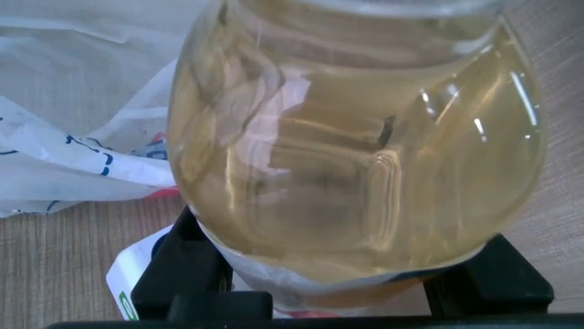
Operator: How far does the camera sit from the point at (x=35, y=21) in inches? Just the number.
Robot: 8.1
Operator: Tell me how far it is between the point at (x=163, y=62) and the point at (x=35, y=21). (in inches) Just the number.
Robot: 3.3
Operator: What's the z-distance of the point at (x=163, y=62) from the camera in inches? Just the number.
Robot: 9.7
